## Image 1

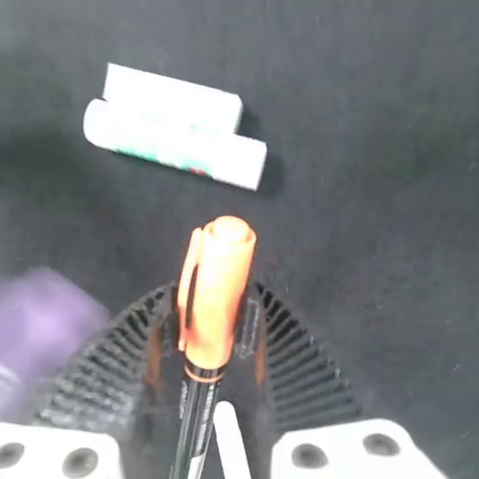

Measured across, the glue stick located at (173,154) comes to 2.1 cm.
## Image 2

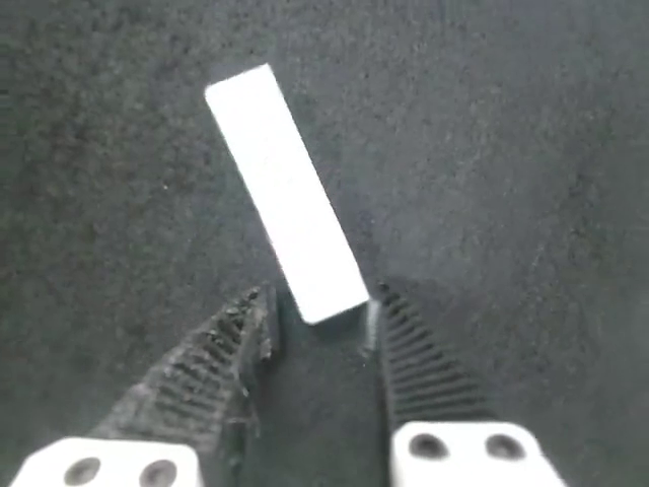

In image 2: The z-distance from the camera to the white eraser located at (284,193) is 13.6 cm.
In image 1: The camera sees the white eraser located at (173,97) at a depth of 22.0 cm.
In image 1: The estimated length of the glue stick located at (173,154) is 9.0 cm.
